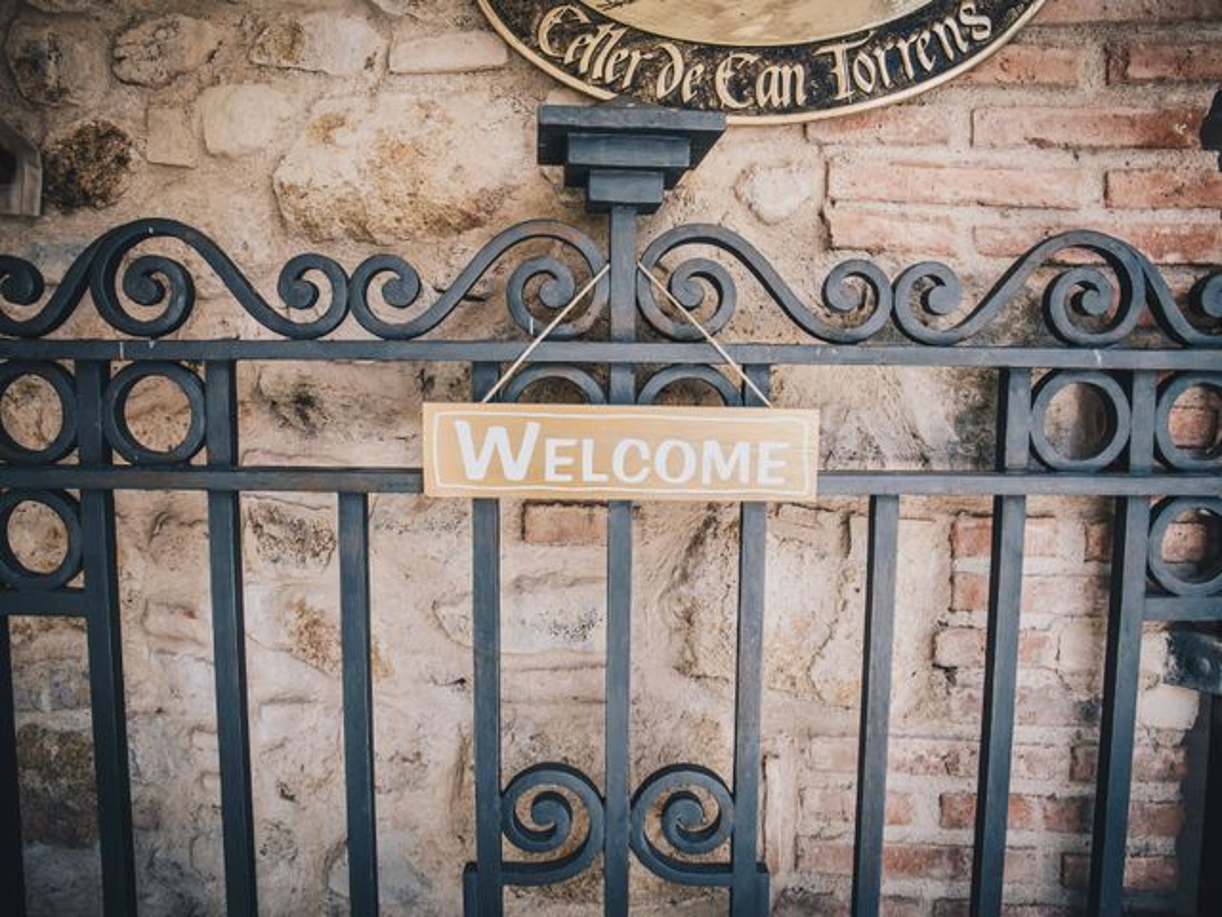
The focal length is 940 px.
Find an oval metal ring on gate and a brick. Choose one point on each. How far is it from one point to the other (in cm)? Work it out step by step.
Oval metal ring on gate: pixel (1110, 407), depth ≈ 89.3 cm
Brick: pixel (955, 184), depth ≈ 104.0 cm
Difference across the image ≈ 27.0 cm
Depth difference = 104.0 - 89.3 = 14.7 cm
Straight-line distance = √(difference across the image² + depth difference²) = √(27.0² + 14.7²) = 30.7 cm
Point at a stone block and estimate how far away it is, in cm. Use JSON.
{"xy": [403, 167], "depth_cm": 104.6}
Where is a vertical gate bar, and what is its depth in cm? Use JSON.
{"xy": [621, 600], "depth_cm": 89.7}
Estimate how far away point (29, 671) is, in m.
1.110
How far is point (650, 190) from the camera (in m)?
0.849
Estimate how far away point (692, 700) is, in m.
1.105
